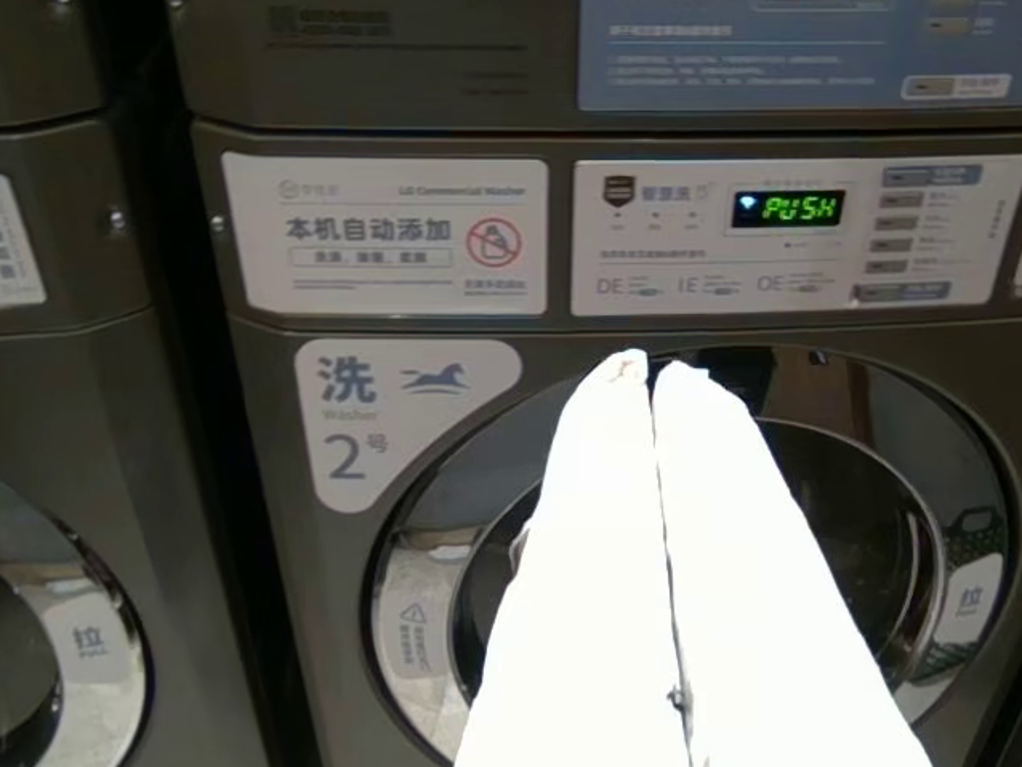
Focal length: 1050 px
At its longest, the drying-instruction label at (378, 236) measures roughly 7.4 in.
